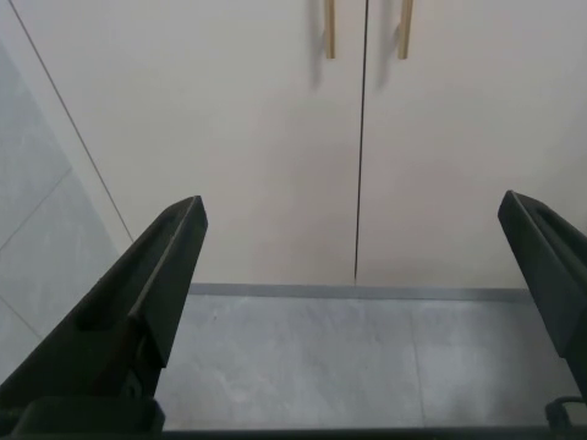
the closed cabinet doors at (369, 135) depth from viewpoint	0.555 metres
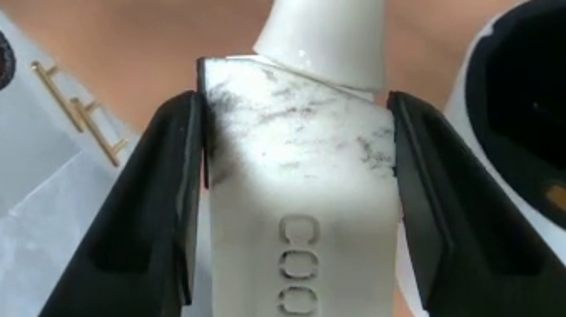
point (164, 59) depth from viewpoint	0.545 metres
